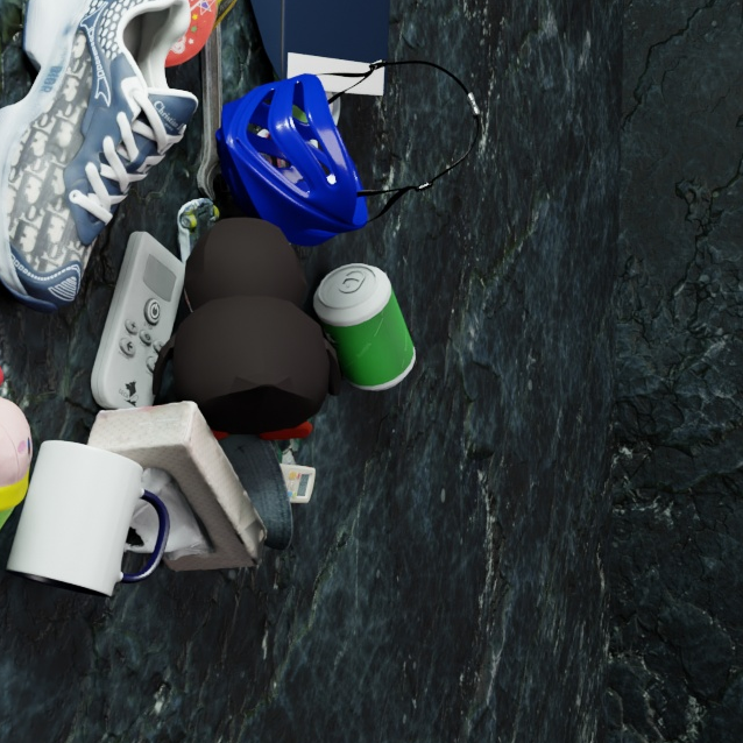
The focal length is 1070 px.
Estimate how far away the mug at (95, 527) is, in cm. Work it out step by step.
Edges: (23, 502), (167, 540)
Actual size across the view ≈ 11.0 cm
Size in pixels = √((167 - 23)² + (540 - 502)²) = 149 px
Distance = focal length × actual size / size in pixels = 1070 × 11.0 / 149 = 79.0 cm
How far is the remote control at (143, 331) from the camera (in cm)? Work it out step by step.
Edges: (154, 237), (106, 409)
Actual size across the view ≈ 15.1 cm
Size in pixels = √((154 - 106)² + (409 - 237)²) = 179 px
Distance = focal length × actual size / size in pixels = 1070 × 15.1 / 179 = 90.3 cm
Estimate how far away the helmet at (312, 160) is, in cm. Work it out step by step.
Edges: (227, 189), (473, 95)
Actual size across the view ≈ 23.9 cm
Size in pixels = √((473 - 227)² + (189 - 95)²) = 263 px
Distance = focal length × actual size / size in pixels = 1070 × 23.9 / 263 = 97.2 cm
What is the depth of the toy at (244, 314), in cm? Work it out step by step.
Edges: (252, 217), (252, 435)
Actual size across the view ≈ 18.3 cm
Size in pixels = 435 - 217 = 218 px
Distance = focal length × actual size / size in pixels = 1070 × 18.3 / 218 = 89.8 cm
